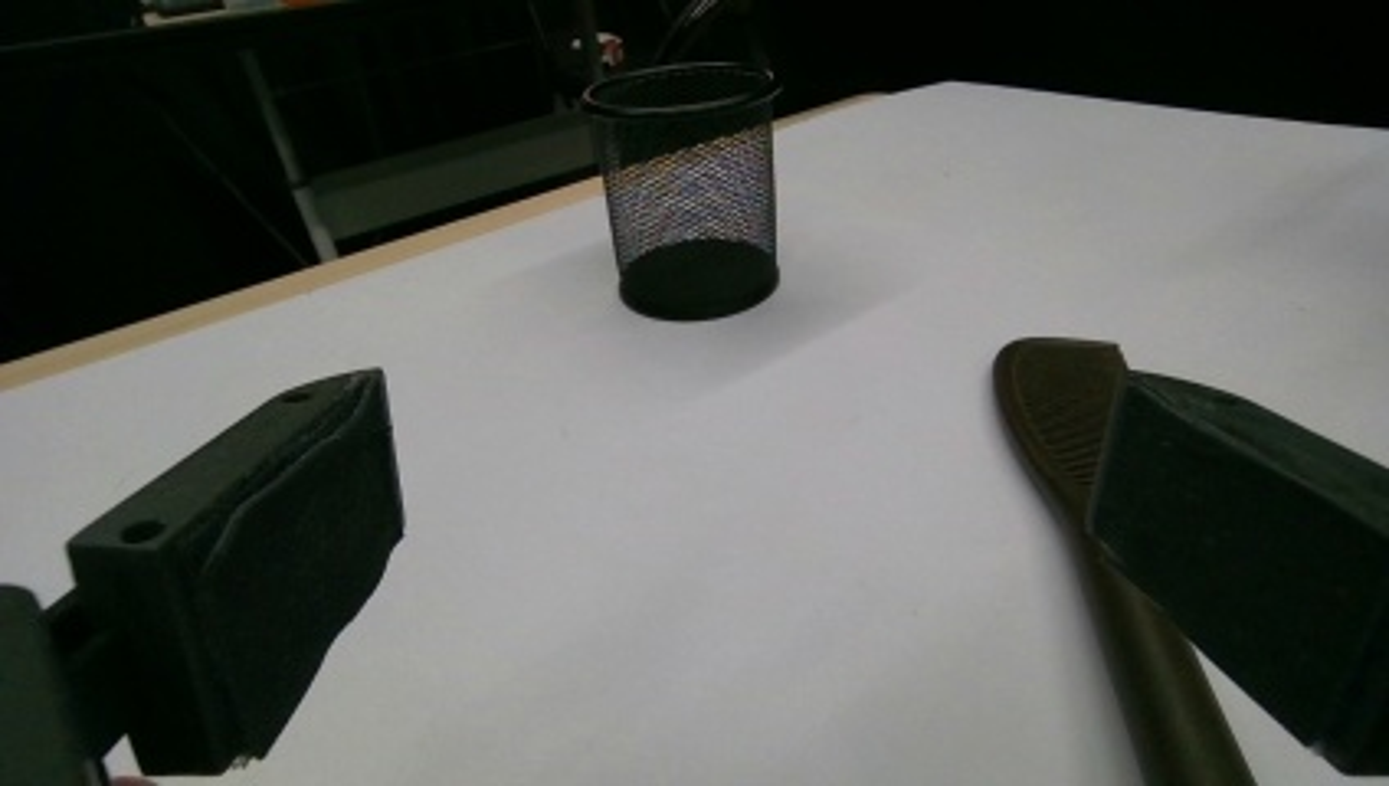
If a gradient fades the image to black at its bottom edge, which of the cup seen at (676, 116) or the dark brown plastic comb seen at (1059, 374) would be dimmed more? the dark brown plastic comb
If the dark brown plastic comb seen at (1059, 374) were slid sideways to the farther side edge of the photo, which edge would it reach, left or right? left
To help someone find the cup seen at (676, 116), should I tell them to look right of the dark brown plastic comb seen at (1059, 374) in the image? no
